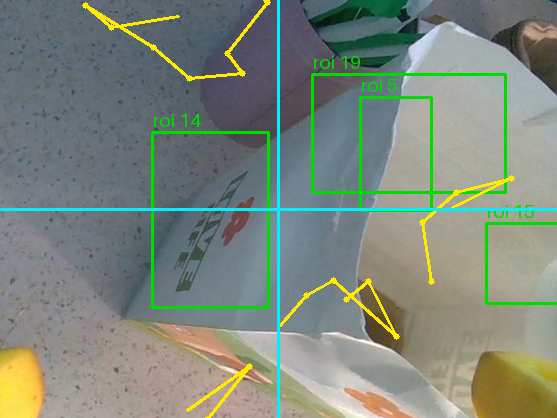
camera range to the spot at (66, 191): 32.1 centimetres
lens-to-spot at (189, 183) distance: 37.0 centimetres
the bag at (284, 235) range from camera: 15.5 centimetres
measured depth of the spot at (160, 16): 38.6 centimetres
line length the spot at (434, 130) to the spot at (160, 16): 29.0 centimetres
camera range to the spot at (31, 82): 32.2 centimetres
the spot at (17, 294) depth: 29.3 centimetres
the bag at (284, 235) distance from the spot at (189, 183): 23.0 centimetres
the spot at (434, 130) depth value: 19.7 centimetres
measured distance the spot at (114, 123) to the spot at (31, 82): 6.7 centimetres
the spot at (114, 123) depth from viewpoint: 34.8 centimetres
